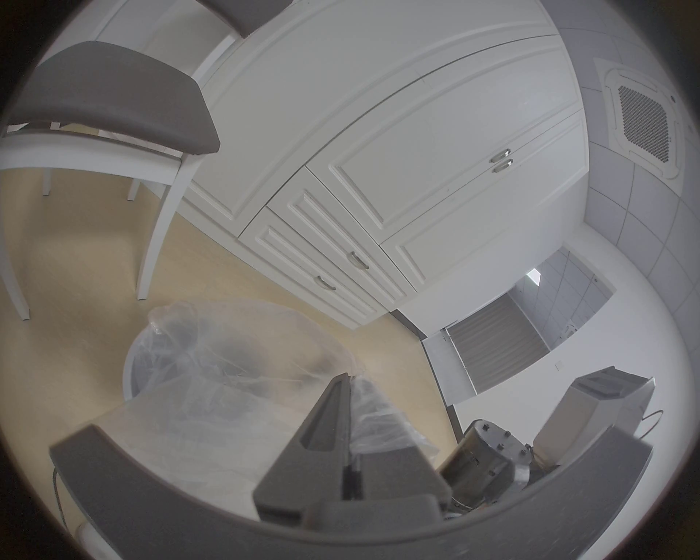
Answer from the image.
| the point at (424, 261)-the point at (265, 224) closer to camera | the point at (265, 224) |
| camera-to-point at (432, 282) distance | 919 millimetres |
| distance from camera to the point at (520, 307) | 4969 millimetres |
